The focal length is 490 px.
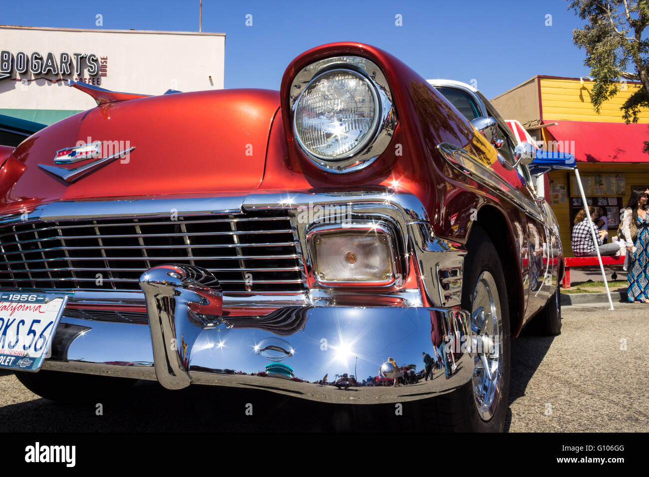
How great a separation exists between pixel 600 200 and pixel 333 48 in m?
13.2

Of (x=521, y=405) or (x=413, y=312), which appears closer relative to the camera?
(x=413, y=312)

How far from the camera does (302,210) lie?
129cm

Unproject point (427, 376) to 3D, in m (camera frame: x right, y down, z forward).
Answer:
(0.23, 0.31, 1.10)

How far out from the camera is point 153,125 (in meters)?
1.61

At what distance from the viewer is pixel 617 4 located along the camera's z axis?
9.71 metres

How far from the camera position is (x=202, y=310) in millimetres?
1283

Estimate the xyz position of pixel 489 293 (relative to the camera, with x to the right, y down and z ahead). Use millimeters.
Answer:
(594, 198, 1760)

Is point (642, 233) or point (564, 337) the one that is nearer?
point (564, 337)

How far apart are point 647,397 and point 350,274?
6.18 ft

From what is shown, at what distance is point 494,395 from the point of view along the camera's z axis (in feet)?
5.61

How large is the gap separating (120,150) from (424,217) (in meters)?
1.02

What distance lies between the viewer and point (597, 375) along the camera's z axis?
2705 millimetres

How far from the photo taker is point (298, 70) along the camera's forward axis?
1355mm

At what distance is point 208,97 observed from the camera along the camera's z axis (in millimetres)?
1608

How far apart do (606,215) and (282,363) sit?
13.5 m

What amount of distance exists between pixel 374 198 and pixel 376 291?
9.3 inches

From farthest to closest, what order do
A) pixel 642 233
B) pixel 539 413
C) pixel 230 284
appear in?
pixel 642 233
pixel 539 413
pixel 230 284

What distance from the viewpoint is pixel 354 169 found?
1.30 meters

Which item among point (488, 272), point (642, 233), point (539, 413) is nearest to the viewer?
point (488, 272)

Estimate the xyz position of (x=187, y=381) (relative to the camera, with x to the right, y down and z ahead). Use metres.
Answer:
(-0.34, 0.36, 1.23)

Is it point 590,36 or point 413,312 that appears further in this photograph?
point 590,36

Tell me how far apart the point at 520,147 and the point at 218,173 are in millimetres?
1575
